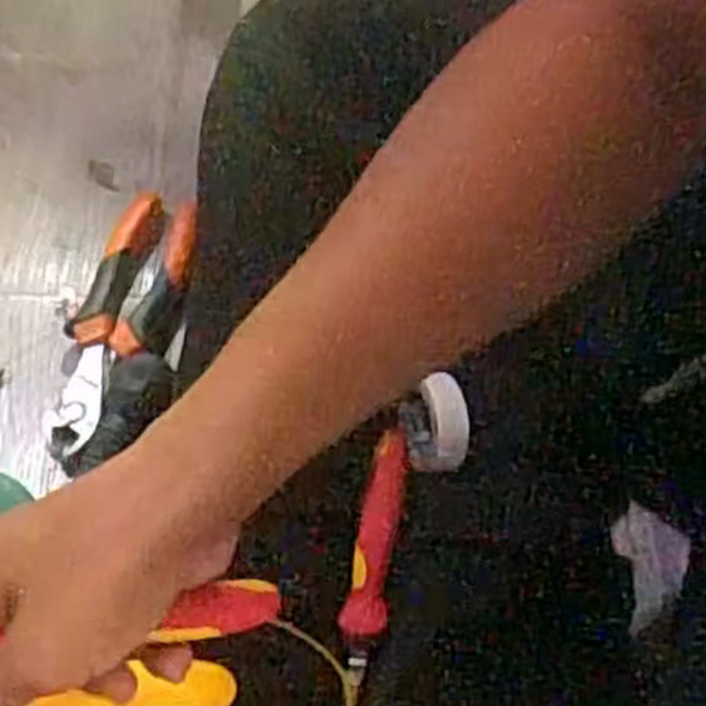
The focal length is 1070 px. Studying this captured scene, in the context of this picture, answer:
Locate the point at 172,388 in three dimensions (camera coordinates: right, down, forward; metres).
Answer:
(-0.104, 0.021, 0.612)

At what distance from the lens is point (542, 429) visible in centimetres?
51.2

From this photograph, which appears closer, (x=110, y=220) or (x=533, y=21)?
(x=533, y=21)

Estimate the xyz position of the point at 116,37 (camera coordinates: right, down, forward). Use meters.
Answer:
(-0.165, -0.220, 0.743)

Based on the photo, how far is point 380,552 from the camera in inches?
20.83

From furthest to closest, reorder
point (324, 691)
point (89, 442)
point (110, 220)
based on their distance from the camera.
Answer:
point (110, 220) → point (89, 442) → point (324, 691)

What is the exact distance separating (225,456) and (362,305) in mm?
75

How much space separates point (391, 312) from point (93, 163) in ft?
1.328

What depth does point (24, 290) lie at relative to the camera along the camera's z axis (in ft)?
2.204

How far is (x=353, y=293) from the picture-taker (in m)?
0.374

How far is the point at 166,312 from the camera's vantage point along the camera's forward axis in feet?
2.076

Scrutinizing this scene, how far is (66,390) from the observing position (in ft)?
2.033

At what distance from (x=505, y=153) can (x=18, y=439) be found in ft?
1.165

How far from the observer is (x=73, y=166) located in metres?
0.722

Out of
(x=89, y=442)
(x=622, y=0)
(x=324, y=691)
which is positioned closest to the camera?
(x=622, y=0)

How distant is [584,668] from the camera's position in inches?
19.73

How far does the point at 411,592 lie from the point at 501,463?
79 millimetres

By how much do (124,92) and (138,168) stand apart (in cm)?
6.5

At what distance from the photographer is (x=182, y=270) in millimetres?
640

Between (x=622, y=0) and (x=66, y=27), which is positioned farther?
(x=66, y=27)

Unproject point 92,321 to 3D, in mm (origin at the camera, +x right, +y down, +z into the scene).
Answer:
(-156, -19, 634)

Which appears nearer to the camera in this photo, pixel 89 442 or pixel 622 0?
pixel 622 0

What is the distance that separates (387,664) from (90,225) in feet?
1.138
